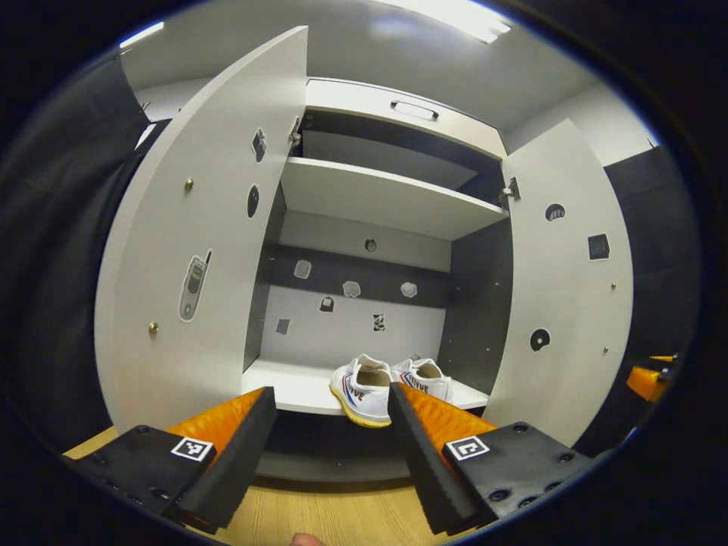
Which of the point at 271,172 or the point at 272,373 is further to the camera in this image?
the point at 272,373

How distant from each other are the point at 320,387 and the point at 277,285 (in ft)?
1.06

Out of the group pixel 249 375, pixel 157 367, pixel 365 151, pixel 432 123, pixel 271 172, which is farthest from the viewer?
pixel 365 151

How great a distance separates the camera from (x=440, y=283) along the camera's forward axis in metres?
0.72

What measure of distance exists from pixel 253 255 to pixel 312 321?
0.35 metres

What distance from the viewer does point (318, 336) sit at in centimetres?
62.2

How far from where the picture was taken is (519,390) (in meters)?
0.33

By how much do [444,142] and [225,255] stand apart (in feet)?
1.88

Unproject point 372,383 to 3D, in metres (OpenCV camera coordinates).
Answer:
(0.020, 0.210, 0.370)

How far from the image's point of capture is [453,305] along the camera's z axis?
0.67 meters

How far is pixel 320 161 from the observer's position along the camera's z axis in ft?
1.40

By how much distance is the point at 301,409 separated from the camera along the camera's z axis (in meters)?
0.32

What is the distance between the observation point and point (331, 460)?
0.37 metres

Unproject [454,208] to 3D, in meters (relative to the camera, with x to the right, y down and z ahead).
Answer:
(0.216, -0.169, 0.525)

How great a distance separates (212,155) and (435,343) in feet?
2.42

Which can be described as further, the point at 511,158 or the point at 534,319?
the point at 511,158

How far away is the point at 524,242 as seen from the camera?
0.42m

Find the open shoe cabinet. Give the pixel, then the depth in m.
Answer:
(378, 201), 0.550 m
